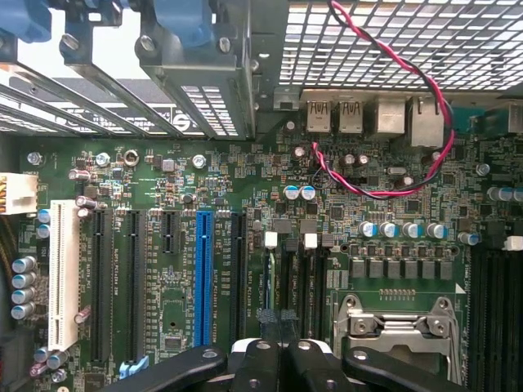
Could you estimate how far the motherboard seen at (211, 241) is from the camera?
189 mm
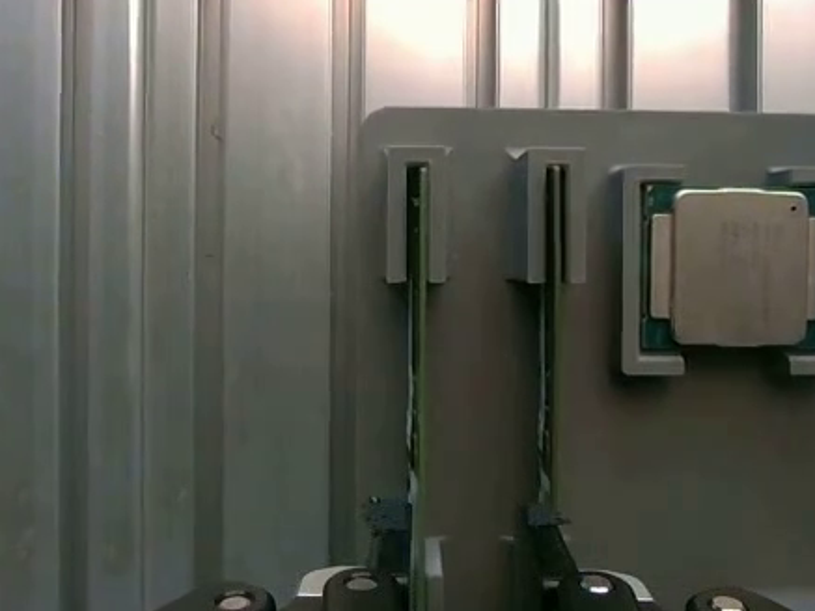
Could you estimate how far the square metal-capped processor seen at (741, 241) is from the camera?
199 mm
